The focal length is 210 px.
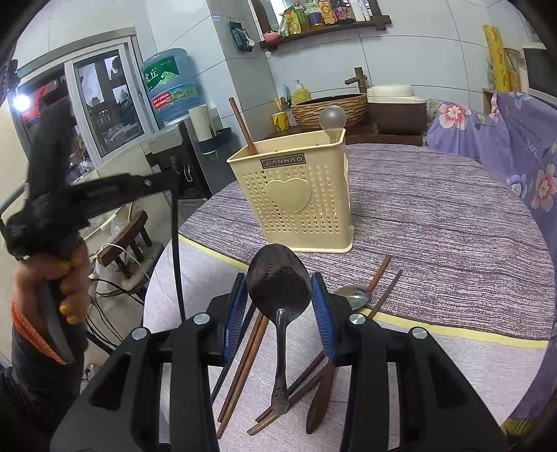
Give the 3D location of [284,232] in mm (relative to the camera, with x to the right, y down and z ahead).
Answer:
(8, 11, 305)

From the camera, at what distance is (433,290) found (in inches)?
7.55

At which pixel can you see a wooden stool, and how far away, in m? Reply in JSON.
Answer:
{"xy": [125, 236], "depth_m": 0.533}

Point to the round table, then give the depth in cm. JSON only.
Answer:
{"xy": [435, 226], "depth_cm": 26.6}

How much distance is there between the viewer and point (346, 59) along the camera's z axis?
88.4 centimetres

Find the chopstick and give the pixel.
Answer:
[177, 250]

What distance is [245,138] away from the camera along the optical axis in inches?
11.63

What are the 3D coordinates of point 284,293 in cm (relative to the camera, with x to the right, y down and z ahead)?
(0.3, 3.9, 11.8)

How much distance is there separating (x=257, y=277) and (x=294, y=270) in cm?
2.2

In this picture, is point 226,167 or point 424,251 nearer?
point 424,251

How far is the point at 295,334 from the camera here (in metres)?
0.211

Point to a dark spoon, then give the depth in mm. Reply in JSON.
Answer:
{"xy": [279, 281], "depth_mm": 120}

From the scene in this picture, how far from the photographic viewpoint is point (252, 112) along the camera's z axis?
1019mm

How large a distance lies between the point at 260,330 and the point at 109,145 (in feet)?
4.110

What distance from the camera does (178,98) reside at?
82.5cm

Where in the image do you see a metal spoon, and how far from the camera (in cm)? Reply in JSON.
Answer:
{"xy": [355, 293], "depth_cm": 21.6}

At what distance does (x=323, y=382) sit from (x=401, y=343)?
0.430ft

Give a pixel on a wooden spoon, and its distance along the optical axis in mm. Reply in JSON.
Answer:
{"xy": [320, 399], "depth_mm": 137}

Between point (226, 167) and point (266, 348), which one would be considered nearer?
point (266, 348)

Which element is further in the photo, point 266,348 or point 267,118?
point 267,118

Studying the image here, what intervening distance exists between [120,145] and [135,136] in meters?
0.106

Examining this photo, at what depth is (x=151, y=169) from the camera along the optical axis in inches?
41.06

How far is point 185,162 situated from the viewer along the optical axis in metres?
0.949
